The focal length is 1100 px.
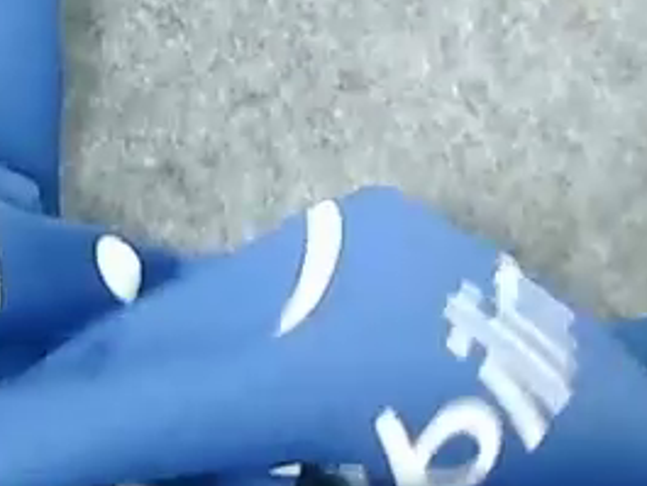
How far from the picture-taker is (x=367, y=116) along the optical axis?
186 millimetres

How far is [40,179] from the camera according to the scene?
153mm

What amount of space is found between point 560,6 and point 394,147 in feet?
0.124

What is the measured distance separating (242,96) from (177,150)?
0.014 metres

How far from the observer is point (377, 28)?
0.613 feet

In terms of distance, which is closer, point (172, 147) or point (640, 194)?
point (172, 147)

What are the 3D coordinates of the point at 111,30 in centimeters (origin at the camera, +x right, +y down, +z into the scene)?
(-3.4, -3.4, 17.5)

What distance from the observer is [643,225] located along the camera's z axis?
199 millimetres

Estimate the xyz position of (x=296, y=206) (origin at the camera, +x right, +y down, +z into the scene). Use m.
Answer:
(-0.004, -0.006, 0.183)

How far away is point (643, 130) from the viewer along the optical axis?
0.199 metres

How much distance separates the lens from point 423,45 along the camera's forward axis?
189 millimetres

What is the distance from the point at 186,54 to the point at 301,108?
0.021 metres

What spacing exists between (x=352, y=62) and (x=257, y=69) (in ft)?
0.053

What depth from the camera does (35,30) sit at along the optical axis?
0.152 metres

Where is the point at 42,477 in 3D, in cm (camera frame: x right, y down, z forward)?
(-3.1, 2.6, 11.8)

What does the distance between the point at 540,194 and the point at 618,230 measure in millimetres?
16

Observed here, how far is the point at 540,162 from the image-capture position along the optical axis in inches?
7.64

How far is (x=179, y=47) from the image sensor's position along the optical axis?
17.8cm

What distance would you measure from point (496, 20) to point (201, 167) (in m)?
0.056
